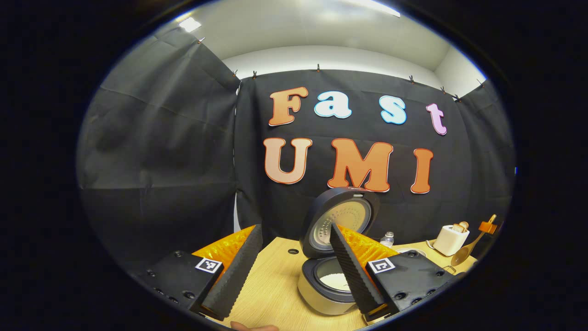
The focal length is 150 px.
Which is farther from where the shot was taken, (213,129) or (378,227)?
(213,129)

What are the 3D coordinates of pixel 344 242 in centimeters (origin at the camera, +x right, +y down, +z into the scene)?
(4.3, 7.1, 10.4)

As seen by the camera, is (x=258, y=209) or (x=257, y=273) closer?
(x=257, y=273)

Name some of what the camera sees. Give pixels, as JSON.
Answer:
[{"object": "round silver rice cooker", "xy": [322, 284]}]

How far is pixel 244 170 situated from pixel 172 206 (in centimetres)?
54.9

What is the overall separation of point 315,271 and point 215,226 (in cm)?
70.9

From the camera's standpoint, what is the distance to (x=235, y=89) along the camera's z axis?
3.053ft

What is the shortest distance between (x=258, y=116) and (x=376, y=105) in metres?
0.774

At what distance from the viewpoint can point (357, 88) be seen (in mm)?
752

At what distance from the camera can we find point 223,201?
815mm

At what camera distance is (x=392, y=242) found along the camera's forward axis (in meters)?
0.436

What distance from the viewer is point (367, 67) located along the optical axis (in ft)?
2.500

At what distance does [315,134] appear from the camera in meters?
0.802

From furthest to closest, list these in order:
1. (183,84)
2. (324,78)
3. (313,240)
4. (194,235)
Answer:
(324,78) → (194,235) → (183,84) → (313,240)

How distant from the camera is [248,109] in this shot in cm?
95.6

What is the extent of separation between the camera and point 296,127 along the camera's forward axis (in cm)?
84.1

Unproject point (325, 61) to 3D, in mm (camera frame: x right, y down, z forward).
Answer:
(250, -941, 844)

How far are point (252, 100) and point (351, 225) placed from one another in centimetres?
107.5
